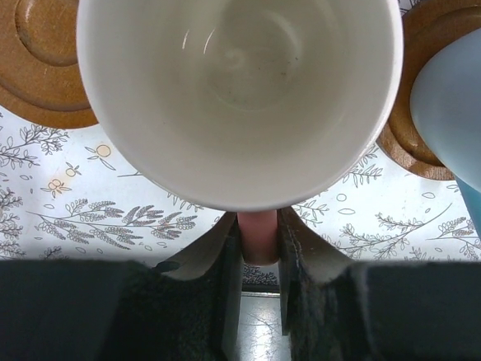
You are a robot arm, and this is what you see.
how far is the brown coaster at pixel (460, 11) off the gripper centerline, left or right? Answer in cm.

right by 10.6 cm

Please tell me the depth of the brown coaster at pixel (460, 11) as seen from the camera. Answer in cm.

approx. 17.0 cm

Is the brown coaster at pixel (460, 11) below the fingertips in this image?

no

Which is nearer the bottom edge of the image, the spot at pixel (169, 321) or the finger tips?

the spot at pixel (169, 321)

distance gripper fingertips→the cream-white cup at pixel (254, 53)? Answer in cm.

approx. 6.8 cm

